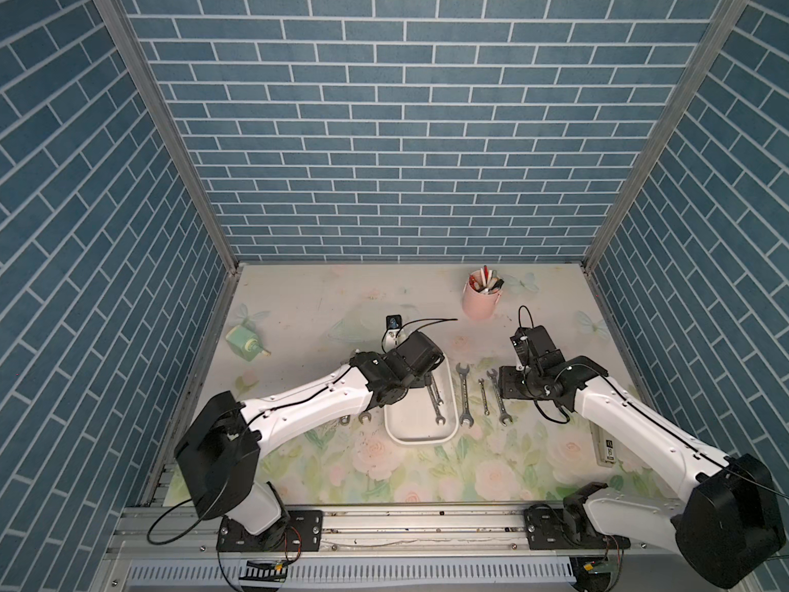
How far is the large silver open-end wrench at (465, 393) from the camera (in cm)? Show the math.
Actual size ≈ 13.3 cm
Opposite edges: (463, 367), (467, 419)
Apparent size = √((467 - 463)² + (419 - 367)²) = 52 px
Focal length ≈ 380 px
Depth = focal length · actual size / apparent size = 380 · 13.3 / 52 = 97.2 cm
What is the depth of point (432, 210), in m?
1.110
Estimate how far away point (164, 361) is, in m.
0.907
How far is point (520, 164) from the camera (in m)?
0.996
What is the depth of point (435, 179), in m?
1.027
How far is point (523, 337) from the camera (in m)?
0.664
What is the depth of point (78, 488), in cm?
65.7
